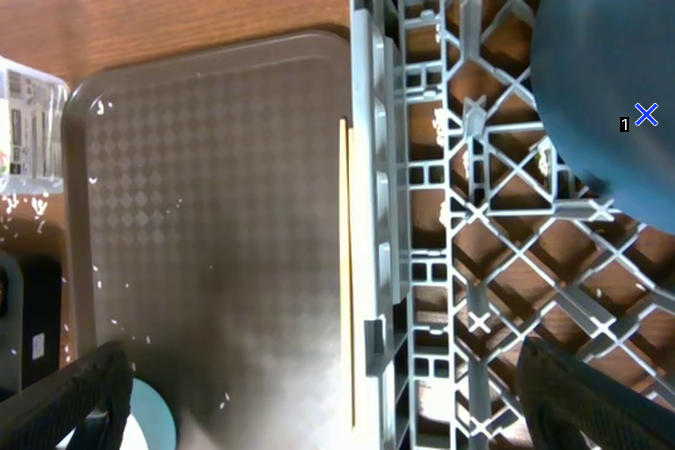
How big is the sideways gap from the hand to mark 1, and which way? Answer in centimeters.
Looks like 13 cm right.
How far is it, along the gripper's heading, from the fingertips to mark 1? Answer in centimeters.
It's 10 cm.
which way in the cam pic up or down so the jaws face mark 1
That's a move up.
